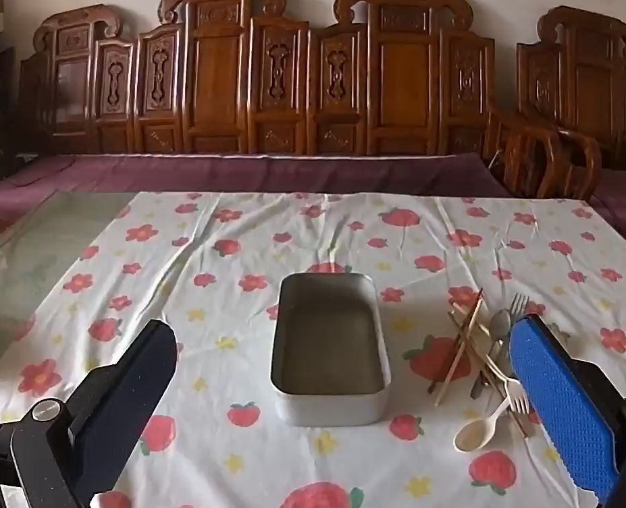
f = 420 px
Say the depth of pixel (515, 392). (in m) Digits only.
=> 0.41
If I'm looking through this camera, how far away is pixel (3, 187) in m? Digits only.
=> 1.25
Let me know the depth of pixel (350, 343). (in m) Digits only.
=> 0.52
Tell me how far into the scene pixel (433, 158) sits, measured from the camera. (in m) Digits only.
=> 1.40
